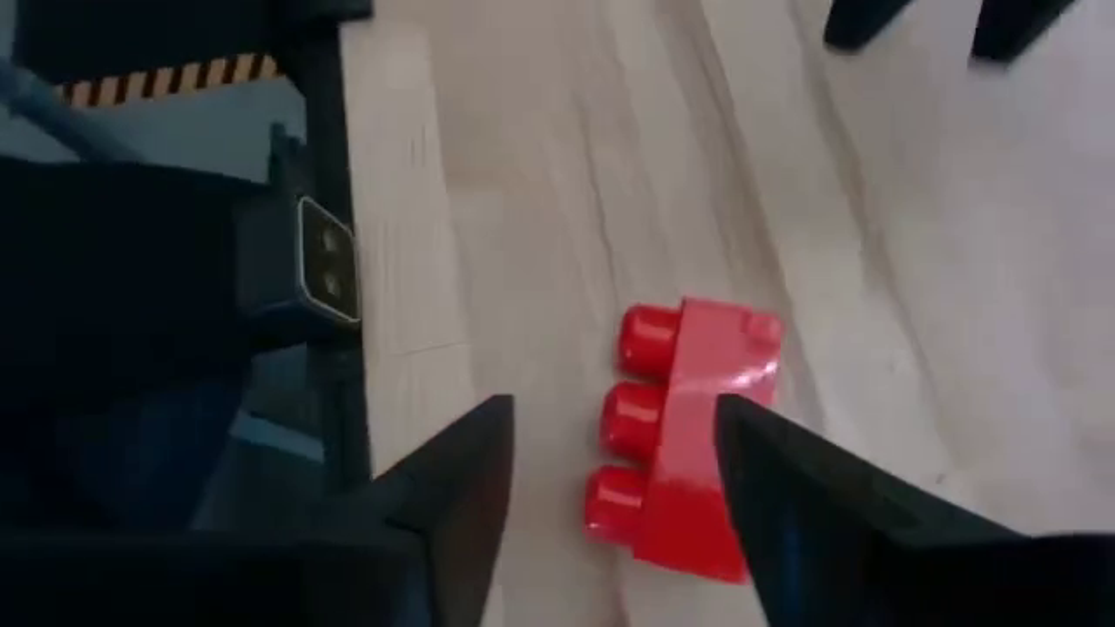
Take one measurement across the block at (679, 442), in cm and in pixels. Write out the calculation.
Real span: about 9.6 cm
Edge pixels: (660, 566), (702, 299)
Span in the image = sqrt((702 - 660)^2 + (566 - 299)^2) = 270 px
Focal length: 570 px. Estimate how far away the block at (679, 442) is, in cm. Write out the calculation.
Distance = focal length * real span / span in the image = 570 * 9.6 / 270 = 20.3 cm
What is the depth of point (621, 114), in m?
0.27
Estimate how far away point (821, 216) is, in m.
0.25
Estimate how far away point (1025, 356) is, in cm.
23.1
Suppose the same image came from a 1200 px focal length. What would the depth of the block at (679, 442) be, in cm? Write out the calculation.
Distance = focal length * real span / span in the image = 1200 * 9.6 / 270 = 42.7 cm
